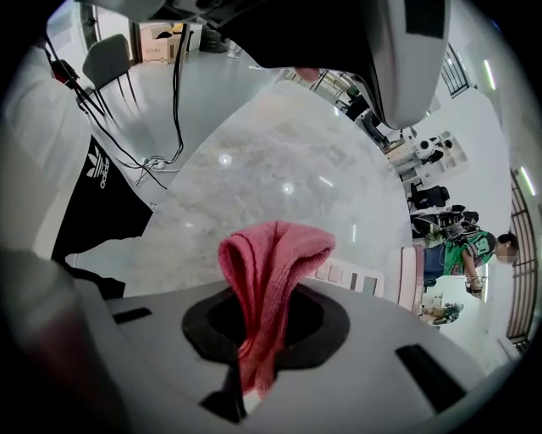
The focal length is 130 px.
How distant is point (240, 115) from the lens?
0.167 meters

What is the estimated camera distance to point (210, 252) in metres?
0.110

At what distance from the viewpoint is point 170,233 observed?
10.0cm

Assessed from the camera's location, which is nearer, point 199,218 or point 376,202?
point 199,218

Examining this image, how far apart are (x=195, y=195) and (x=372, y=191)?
0.345 metres

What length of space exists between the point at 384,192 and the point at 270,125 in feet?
1.126

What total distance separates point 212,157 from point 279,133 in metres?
0.113

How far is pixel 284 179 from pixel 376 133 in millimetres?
4024

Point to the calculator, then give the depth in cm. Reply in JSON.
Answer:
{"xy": [355, 278], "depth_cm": 13.1}

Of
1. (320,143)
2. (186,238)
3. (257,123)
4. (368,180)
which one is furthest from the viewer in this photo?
(368,180)

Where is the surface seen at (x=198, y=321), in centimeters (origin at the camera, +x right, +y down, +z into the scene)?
(-3.3, 5.0, 4.3)

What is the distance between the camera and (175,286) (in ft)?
0.294

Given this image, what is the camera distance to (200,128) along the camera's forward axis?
830mm

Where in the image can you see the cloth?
(276, 254)

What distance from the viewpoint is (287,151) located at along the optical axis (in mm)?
179

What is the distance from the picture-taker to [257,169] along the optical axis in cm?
15.2

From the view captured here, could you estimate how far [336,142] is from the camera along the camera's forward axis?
0.802 ft

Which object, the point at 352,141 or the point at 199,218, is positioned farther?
the point at 352,141

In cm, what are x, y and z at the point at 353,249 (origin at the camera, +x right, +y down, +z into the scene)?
(13.2, 6.0, 17.9)
